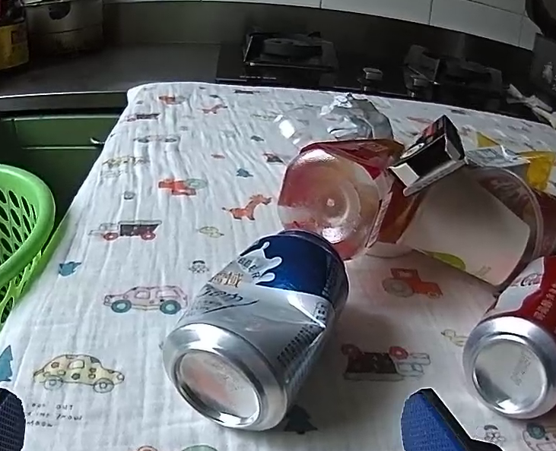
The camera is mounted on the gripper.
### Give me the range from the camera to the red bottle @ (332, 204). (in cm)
28.7 centimetres

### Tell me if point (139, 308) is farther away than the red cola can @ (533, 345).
Yep

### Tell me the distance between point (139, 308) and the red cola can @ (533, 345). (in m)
0.233 metres

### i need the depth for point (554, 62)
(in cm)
98.0 centimetres

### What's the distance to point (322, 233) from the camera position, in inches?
11.5 inches

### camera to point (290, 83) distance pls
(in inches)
34.3 inches

